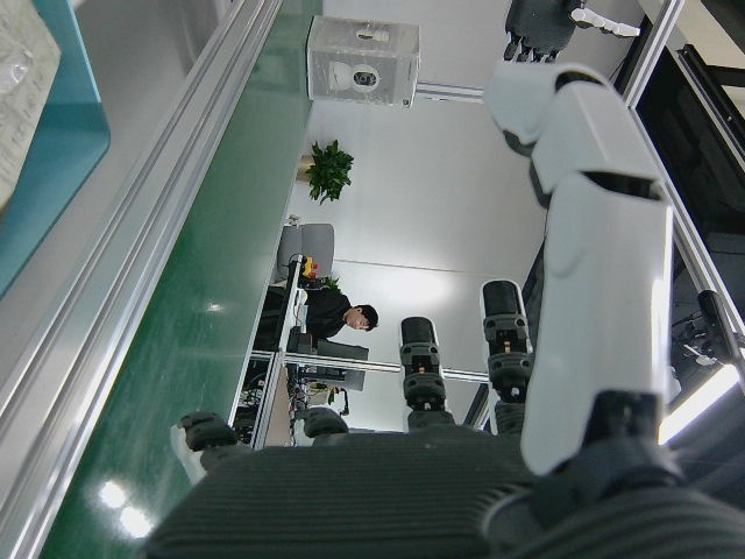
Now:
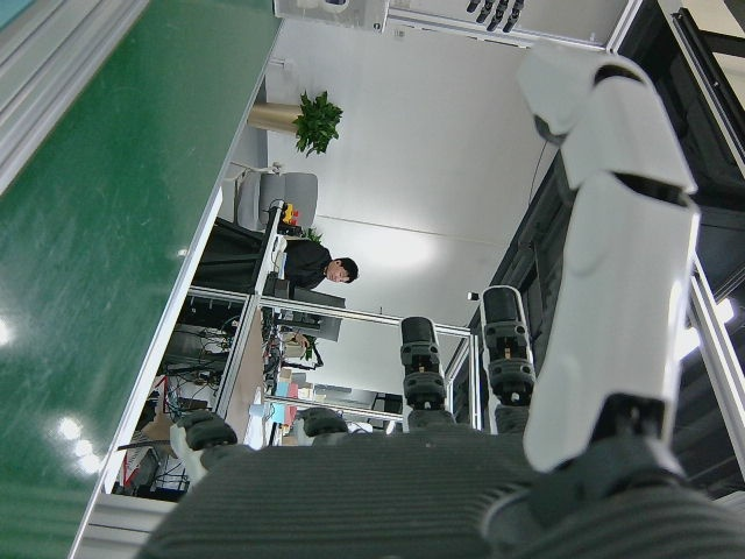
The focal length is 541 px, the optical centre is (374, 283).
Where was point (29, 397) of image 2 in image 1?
out of view
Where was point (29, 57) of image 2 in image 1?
[110, 265]
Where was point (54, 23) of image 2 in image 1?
[129, 220]
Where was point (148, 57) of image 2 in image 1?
[209, 218]
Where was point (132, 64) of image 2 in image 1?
[197, 234]
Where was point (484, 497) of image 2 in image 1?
on the gripper
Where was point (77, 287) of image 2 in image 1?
[155, 474]
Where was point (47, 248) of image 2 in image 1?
[131, 453]
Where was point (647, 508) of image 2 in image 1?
on the gripper
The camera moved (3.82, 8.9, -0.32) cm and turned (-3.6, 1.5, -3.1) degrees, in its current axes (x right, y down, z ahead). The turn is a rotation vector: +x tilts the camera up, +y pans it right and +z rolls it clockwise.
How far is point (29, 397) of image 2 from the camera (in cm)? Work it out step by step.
Match in image 1: out of view, so can't triangulate
Estimated depth: about 30.9 cm
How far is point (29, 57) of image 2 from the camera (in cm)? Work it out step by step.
Match in image 1: (110, 265)
Lens distortion: small
Corrected for the turn = (110, 265) rotated by (3.6, -1.5, 3.1) degrees = (93, 215)
Disparity in y = 215 - 57 = 158 px
Pixels from centre = 215 - 283 = -68 px
Depth = (focal length * move down - pixels from centre * move ahead) / disparity = (541 * 8.9 - (-68) * (-0.32)) / 158 = (4814.9 - 21.76) / 158 = 4793.14 / 158 = 30.3 cm
